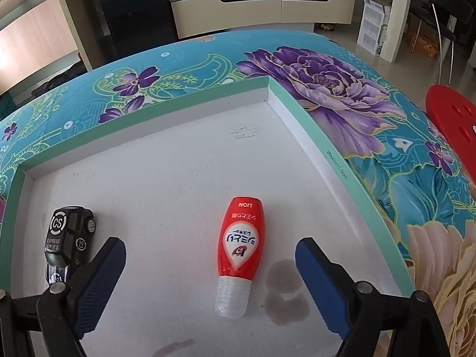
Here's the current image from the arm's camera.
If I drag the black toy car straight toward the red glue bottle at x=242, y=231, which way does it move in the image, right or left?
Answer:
right
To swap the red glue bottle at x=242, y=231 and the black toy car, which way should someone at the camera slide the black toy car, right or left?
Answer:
right
